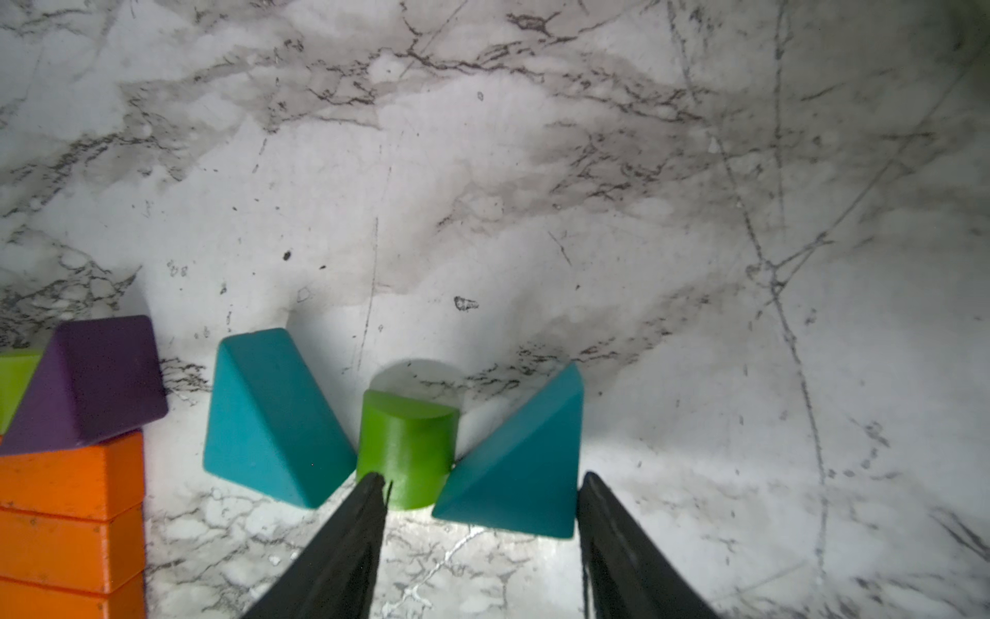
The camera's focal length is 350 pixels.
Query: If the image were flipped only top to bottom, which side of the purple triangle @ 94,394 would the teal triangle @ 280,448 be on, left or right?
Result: right
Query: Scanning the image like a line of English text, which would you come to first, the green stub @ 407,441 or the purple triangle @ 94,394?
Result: the purple triangle
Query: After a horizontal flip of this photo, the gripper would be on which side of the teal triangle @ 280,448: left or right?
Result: left
